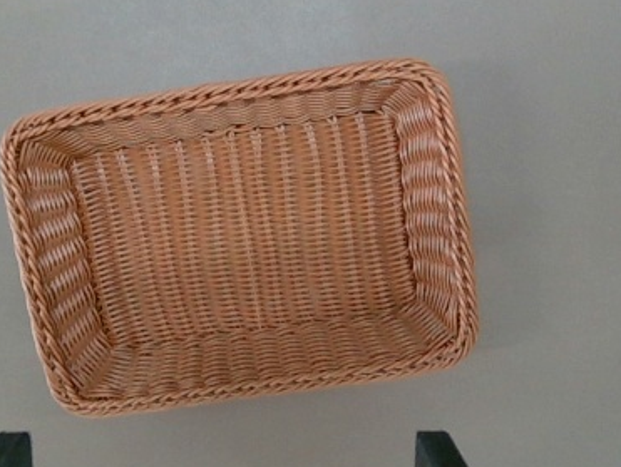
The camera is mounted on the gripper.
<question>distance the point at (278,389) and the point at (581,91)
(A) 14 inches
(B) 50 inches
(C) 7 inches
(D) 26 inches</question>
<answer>A</answer>
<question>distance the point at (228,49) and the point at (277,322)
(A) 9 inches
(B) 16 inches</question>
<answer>A</answer>
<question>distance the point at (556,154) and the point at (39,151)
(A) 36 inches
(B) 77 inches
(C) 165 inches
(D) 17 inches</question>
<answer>D</answer>
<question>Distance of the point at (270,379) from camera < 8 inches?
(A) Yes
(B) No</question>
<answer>B</answer>
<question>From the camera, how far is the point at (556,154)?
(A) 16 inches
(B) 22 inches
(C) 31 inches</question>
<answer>B</answer>
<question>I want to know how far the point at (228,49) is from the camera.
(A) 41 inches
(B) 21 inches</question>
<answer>B</answer>
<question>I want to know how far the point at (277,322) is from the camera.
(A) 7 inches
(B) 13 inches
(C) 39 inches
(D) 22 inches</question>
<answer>D</answer>
